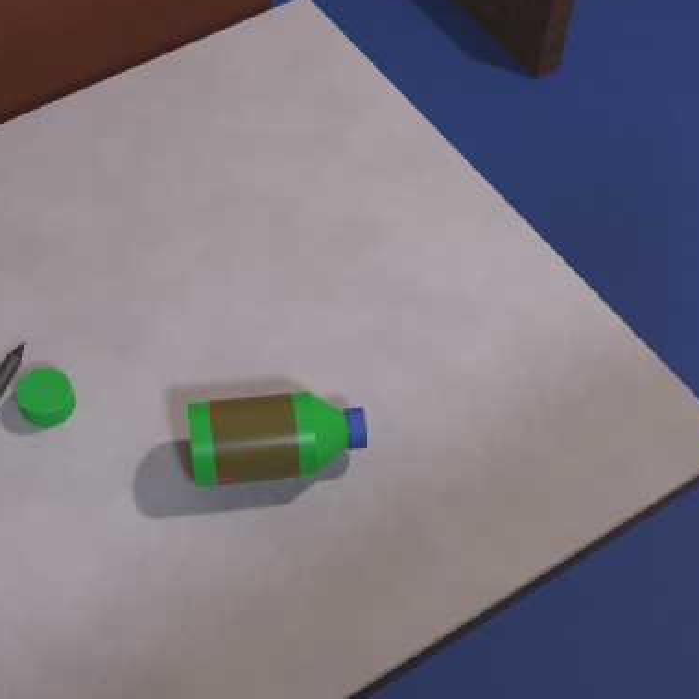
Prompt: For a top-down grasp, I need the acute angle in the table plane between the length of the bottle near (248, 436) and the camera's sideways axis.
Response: 8°

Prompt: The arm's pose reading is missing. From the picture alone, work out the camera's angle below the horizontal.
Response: 55°

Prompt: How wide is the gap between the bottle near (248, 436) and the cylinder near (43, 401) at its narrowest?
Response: 3.7 inches

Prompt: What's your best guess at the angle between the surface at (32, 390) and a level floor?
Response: 0°

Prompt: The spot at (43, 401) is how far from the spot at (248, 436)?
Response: 6.6 inches

